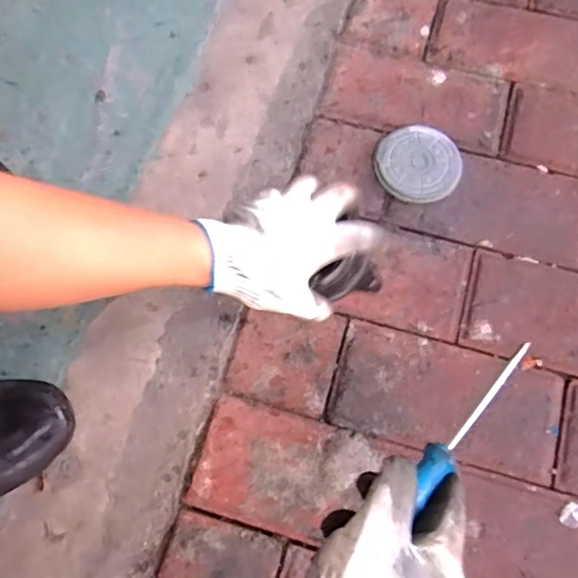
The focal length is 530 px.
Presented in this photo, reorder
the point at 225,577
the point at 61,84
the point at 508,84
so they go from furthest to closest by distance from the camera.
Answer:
the point at 508,84
the point at 61,84
the point at 225,577

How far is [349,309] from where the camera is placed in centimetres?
57.4

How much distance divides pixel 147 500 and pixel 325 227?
316mm

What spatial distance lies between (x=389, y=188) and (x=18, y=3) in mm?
482

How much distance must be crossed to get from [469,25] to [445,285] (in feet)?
1.235

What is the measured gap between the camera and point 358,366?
0.553 m

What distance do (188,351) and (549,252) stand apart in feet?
1.363

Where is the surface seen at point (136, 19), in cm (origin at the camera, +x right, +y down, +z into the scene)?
(-19.0, -33.7, 65.7)

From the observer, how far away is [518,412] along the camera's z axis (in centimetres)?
53.6

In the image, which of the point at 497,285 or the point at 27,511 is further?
the point at 497,285

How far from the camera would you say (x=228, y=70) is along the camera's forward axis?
26.62 inches

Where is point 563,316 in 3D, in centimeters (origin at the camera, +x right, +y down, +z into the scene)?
(29.5, 2.9, 56.5)

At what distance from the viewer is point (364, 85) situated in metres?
0.674

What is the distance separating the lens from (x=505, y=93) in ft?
2.193

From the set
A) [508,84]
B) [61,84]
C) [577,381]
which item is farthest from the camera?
[508,84]

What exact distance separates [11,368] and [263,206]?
31.2 centimetres

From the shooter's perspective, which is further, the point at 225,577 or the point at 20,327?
the point at 20,327

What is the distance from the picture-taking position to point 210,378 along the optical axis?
1.812 feet

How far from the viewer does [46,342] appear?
0.562 meters

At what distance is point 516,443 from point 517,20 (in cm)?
55.1

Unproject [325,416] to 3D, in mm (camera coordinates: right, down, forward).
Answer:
(38, 131, 541)

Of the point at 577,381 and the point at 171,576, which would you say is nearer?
the point at 171,576

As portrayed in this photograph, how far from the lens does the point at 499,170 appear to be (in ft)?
2.041
